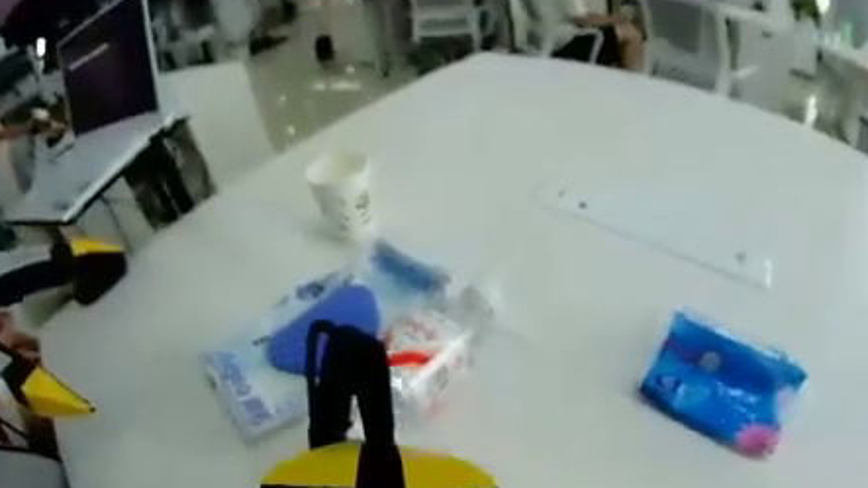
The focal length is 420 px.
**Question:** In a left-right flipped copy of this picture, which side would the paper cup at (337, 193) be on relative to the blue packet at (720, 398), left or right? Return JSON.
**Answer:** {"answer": "right"}

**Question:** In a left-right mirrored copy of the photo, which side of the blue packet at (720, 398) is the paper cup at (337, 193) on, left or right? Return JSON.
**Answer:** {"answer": "right"}

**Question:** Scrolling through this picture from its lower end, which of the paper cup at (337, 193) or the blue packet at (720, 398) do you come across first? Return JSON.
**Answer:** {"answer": "the blue packet"}

